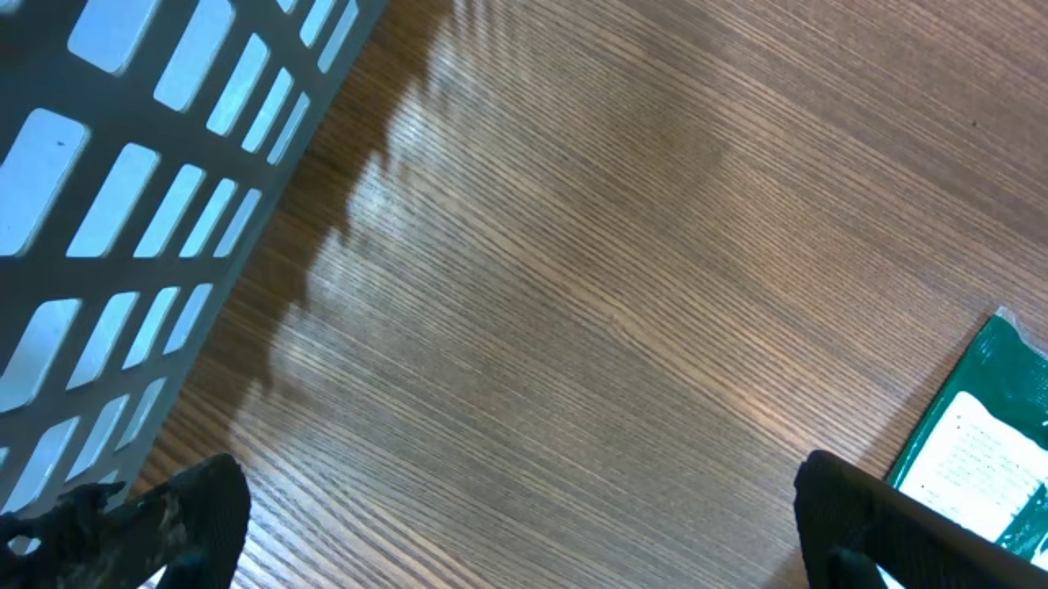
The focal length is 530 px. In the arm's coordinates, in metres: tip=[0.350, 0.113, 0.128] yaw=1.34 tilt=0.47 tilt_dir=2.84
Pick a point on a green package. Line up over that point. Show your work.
Green package: pixel (970, 468)
Going straight down, the gripper lands at: (513, 375)
Offset right in the image ≈ 0.205 m
Offset up in the image ≈ -0.040 m
Image right, in the arm's axes = (cos(yaw), sin(yaw)) = (cos(1.34), sin(1.34)) = (0.229, 0.973)
Image up, in the arm's axes = (-sin(yaw), cos(yaw)) = (-0.973, 0.229)
Move = offset right × image right + offset up × image up = 0.205 × (0.229, 0.973) + (-0.040) × (-0.973, 0.229) = (0.086, 0.190) m
New position = tip + move = (0.350, 0.113) + (0.086, 0.190) = (0.436, 0.303) m
Distance to move = √(0.086² + 0.190²) = 0.209 m
Lined up before moving (within 0.02 m)? 0.209 ≥ 0.02, so no
